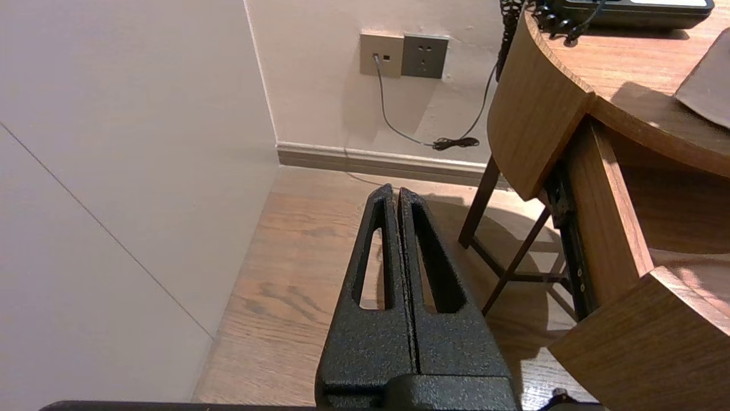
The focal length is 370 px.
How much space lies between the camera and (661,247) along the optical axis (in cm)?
34.2

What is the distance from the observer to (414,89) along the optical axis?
2.485 feet

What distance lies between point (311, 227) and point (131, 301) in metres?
0.43

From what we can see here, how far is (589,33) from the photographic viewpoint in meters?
0.38

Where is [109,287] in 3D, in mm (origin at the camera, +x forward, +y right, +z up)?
(449, -314, -94)

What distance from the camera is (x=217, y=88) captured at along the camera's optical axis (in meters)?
0.63

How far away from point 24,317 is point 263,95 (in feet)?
1.96

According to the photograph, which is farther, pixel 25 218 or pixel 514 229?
pixel 514 229

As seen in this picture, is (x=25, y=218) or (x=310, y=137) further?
(x=310, y=137)

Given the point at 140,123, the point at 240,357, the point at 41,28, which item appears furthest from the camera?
the point at 240,357

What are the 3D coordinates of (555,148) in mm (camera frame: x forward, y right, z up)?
(349, 180, 60)

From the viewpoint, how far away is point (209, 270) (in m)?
0.68

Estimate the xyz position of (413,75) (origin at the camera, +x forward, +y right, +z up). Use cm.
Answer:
(72.4, 9.4, 26.7)

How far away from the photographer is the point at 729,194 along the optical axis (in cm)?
37.9

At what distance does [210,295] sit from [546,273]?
673 mm

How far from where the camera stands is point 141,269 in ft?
1.64

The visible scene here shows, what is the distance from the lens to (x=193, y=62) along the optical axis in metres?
0.56

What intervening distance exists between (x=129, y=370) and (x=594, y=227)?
0.58 m

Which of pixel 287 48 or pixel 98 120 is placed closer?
pixel 98 120

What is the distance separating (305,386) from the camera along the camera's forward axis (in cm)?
67.3

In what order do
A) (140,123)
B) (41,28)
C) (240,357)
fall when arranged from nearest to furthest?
(41,28)
(140,123)
(240,357)

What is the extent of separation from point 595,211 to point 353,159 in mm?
682

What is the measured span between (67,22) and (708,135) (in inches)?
22.75
